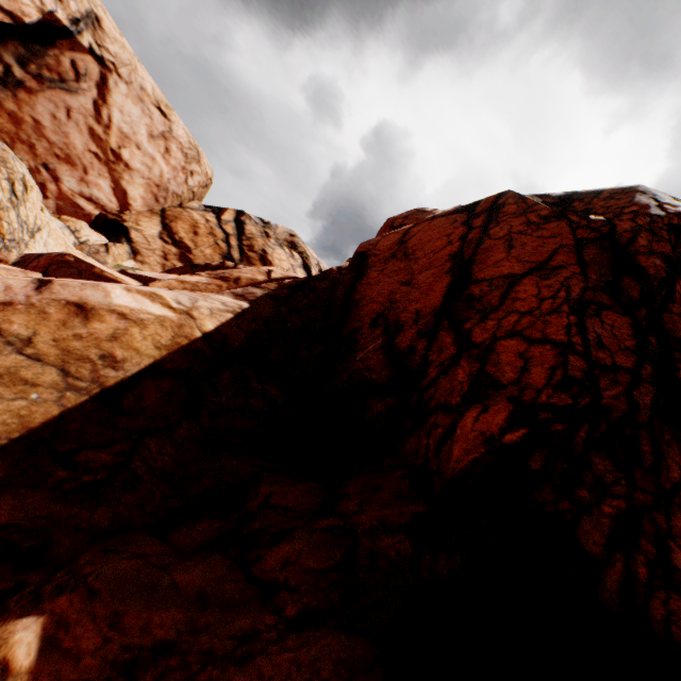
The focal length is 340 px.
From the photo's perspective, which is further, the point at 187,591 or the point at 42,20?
the point at 42,20

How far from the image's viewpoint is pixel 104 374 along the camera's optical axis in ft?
21.9

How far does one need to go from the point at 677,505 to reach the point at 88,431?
10768mm

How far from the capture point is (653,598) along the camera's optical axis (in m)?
5.11

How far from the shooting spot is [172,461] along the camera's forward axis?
6754mm

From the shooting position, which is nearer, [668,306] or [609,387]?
[609,387]

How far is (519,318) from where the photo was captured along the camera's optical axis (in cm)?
830

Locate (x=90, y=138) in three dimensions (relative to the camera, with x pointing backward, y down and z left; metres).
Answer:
(-27.83, -16.48, 20.39)

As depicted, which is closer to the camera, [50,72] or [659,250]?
[659,250]

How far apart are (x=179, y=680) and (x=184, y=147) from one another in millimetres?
41112

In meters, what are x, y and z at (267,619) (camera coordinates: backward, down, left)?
(-4.08, 3.35, 0.87)

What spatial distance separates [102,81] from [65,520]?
35793 millimetres

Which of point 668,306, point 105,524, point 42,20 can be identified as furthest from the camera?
point 42,20

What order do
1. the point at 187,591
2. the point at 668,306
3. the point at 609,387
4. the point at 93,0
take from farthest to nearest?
1. the point at 93,0
2. the point at 668,306
3. the point at 609,387
4. the point at 187,591

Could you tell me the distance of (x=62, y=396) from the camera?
20.0 feet

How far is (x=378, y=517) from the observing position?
586cm

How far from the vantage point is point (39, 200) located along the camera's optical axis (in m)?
20.4

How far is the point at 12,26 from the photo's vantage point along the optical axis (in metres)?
22.7

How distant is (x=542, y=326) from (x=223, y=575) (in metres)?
7.88

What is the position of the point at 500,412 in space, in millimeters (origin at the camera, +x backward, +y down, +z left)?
(-6930, 1462, -3259)

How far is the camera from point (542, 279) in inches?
349

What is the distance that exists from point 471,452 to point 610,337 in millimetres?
4182

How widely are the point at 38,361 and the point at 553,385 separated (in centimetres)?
962
